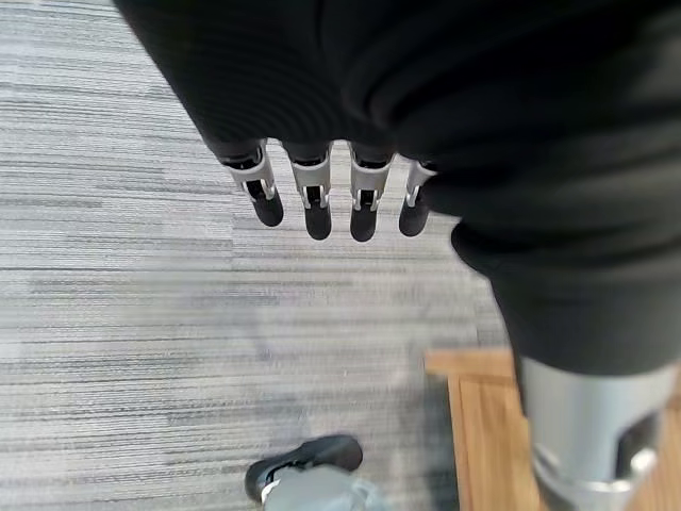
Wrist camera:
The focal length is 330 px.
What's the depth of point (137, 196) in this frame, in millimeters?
around 570 millimeters

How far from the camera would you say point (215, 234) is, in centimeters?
around 58.0 centimeters

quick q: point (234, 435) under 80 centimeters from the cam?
yep

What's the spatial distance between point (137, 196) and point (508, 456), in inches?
around 27.0 inches

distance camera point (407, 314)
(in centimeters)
around 61.0 centimeters

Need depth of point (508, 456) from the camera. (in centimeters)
around 42.4 centimeters

